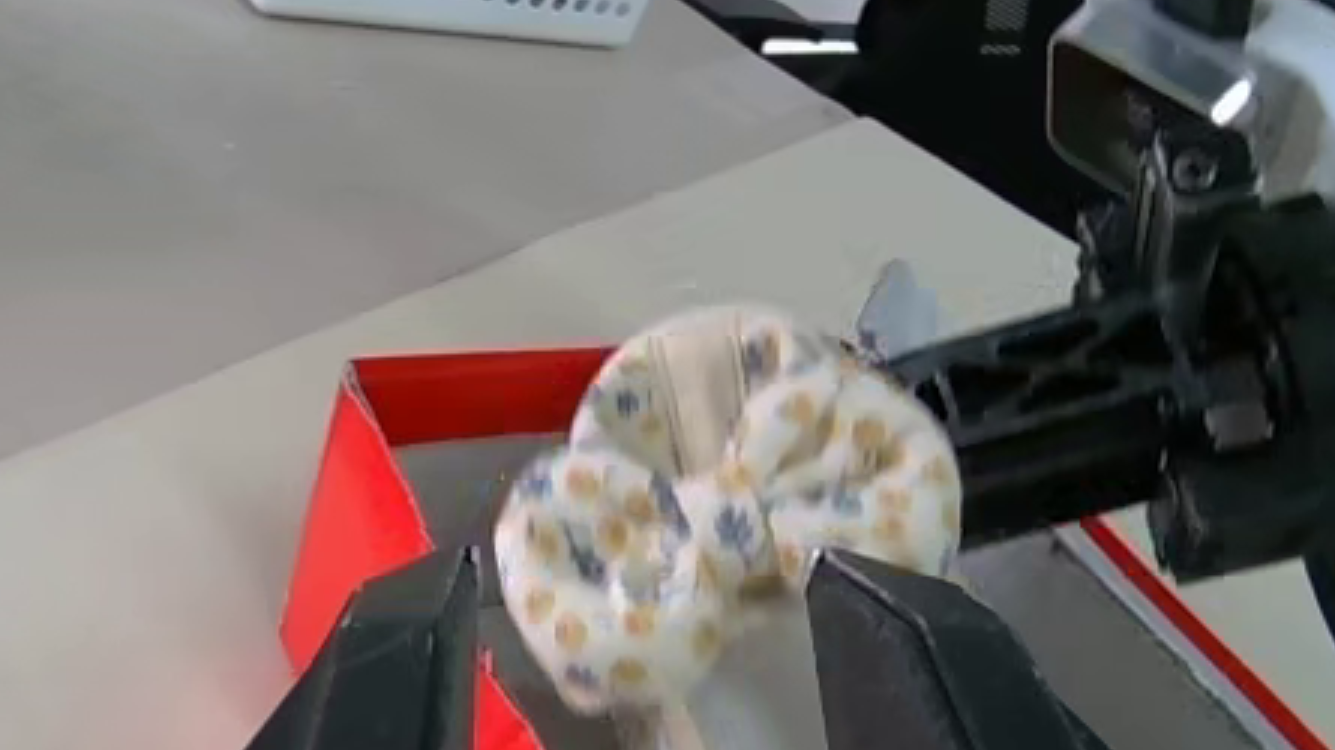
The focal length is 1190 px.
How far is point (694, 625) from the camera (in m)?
0.16
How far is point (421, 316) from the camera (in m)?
0.40
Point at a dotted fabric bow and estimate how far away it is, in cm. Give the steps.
Location: (643, 559)
Edges: (504, 591), (909, 396)
Size in pixels = sqrt((909 - 504)**2 + (591 - 396)**2) = 449 px
Actual size ~ 6.4 cm
Depth = focal length * actual size / size in pixels = 1190 * 6.4 / 449 = 17.0 cm
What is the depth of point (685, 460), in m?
0.18
